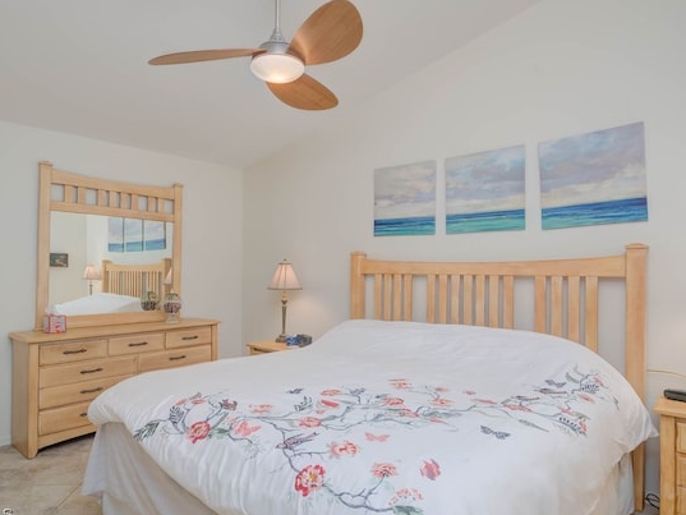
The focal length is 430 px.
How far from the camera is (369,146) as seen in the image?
3647 mm

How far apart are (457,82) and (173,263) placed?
9.65 feet

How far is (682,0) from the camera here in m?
2.35

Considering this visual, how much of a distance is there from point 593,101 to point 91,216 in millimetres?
3727

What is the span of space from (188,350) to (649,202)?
3.50m

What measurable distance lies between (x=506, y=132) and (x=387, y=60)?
1.01 metres

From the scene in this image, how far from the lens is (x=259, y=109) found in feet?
11.6

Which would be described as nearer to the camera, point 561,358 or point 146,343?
point 561,358

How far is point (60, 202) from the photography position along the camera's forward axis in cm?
334

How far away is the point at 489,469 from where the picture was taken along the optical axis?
114 cm

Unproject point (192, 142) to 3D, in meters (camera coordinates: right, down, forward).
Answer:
(-1.38, -1.05, 3.93)

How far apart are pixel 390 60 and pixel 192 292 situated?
279 centimetres

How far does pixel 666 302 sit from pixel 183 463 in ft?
8.15

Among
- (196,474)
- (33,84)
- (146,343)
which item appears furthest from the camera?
(146,343)

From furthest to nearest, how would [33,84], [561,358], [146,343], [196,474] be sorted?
[146,343], [33,84], [561,358], [196,474]

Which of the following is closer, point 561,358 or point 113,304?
point 561,358

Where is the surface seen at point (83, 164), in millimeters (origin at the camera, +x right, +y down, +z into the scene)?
(-2131, -766, 3501)

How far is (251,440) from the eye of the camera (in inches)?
53.1

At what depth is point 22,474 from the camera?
2604 millimetres

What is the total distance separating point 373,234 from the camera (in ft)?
11.8

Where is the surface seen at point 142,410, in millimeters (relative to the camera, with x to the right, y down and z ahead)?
(-805, 614, 1714)

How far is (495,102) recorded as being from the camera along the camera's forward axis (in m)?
2.99
